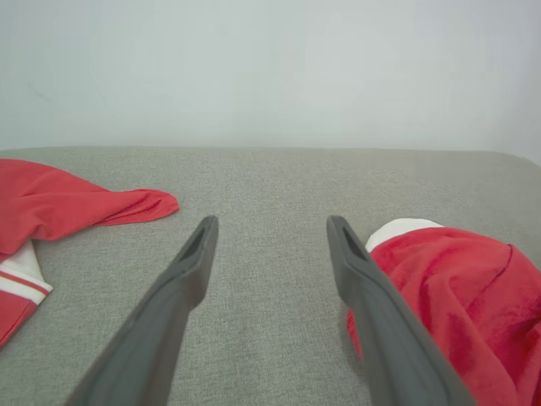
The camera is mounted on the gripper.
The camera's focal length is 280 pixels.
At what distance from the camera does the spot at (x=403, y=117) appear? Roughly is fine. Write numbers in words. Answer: sixty-two centimetres
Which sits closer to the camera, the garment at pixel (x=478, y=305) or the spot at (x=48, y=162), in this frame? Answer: the garment at pixel (x=478, y=305)
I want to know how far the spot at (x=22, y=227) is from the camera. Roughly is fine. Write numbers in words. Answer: twenty-one centimetres
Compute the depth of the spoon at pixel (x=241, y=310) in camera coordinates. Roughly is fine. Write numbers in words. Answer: not found
